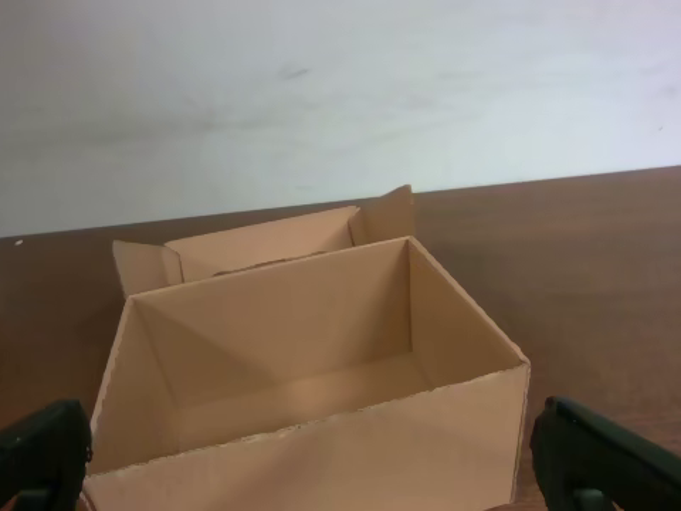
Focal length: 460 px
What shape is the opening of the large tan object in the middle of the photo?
The opening is rectangular.
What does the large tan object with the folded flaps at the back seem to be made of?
Brown cardboard
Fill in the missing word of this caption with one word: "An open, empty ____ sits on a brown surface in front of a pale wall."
Box
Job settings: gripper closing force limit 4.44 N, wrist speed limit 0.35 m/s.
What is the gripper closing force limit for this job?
The gripper closing force limit is 4.44 N.
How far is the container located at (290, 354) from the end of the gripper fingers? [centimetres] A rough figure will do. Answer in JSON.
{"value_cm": 24}
